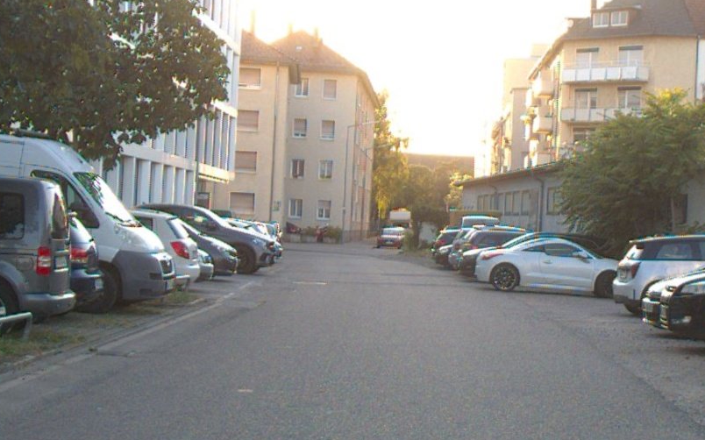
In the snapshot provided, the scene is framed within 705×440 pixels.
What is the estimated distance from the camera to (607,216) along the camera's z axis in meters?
40.3

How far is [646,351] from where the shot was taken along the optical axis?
18246mm

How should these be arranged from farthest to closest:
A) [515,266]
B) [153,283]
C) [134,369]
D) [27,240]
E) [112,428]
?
[515,266] > [153,283] > [27,240] > [134,369] > [112,428]

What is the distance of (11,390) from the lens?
41.2ft

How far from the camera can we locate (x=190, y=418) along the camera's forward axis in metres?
11.1

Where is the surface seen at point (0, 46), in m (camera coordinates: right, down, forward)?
(-3.20, -1.52, 13.11)

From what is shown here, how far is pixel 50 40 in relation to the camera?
14711mm

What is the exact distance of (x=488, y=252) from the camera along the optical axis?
3546cm

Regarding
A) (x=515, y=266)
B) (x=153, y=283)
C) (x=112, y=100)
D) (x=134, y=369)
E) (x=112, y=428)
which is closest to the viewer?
(x=112, y=428)

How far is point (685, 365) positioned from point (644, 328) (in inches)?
246

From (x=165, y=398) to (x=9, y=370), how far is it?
214cm

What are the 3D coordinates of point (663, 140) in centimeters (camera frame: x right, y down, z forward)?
(772, -189, 3478)

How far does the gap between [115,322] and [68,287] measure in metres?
2.82

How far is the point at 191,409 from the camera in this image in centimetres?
1156

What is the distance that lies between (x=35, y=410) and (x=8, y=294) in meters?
5.24

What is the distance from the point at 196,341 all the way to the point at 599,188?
22.5 m

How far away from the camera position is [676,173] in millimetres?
34045

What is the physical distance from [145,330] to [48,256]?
2918mm

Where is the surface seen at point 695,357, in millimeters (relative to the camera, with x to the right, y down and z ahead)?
(4324, 1650, 17659)

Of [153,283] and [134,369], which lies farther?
[153,283]

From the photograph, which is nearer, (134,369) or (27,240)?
(134,369)

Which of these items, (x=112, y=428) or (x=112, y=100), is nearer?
(x=112, y=428)

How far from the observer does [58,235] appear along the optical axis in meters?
16.9
